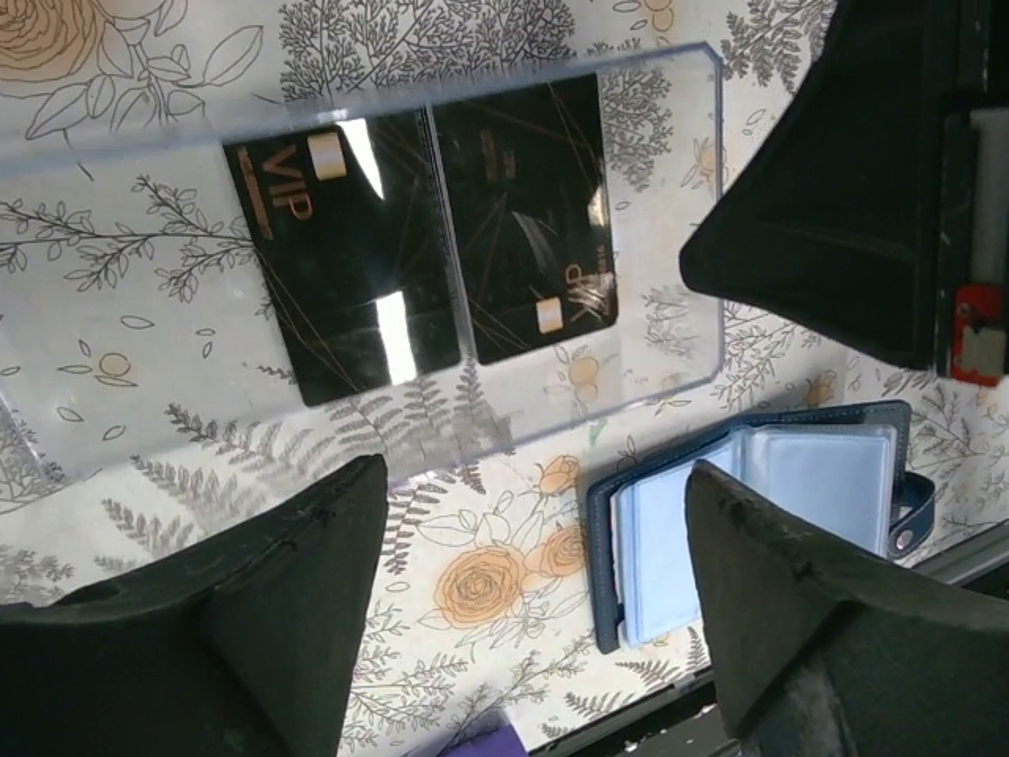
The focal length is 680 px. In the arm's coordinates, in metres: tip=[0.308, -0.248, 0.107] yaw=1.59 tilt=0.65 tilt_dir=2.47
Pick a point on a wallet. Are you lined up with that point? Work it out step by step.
Wallet: pixel (776, 448)
Spot straight below the gripper: (410, 344)
Error right in the image ≈ 0.158 m
Error up in the image ≈ -0.067 m
Image right, in the arm's axes = (cos(yaw), sin(yaw)) = (cos(1.59), sin(1.59)) = (-0.019, 1.000)
Image up, in the arm's axes = (-sin(yaw), cos(yaw)) = (-1.000, -0.019)
Move = error right × image right + error up × image up = 0.158 × (-0.019, 1.000) + (-0.067) × (-1.000, -0.019) = (0.064, 0.159) m
Goal = tip + move = (0.308, -0.248) + (0.064, 0.159) = (0.372, -0.089) m
Distance to move = √(0.064² + 0.159²) = 0.171 m
Lined up (within 0.02 m)? 0.171 ≥ 0.02, so no
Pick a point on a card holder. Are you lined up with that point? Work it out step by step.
Card holder: pixel (878, 413)
Spot straight below the gripper: (410, 344)
Error right in the image ≈ 0.198 m
Error up in the image ≈ -0.050 m
Image right, in the arm's axes = (cos(yaw), sin(yaw)) = (cos(1.59), sin(1.59)) = (-0.019, 1.000)
Image up, in the arm's axes = (-sin(yaw), cos(yaw)) = (-1.000, -0.019)
Move = error right × image right + error up × image up = 0.198 × (-0.019, 1.000) + (-0.050) × (-1.000, -0.019) = (0.046, 0.199) m
Goal = tip + move = (0.308, -0.248) + (0.046, 0.199) = (0.354, -0.049) m
Distance to move = √(0.046² + 0.199²) = 0.204 m
Lined up (within 0.02 m)? 0.204 ≥ 0.02, so no
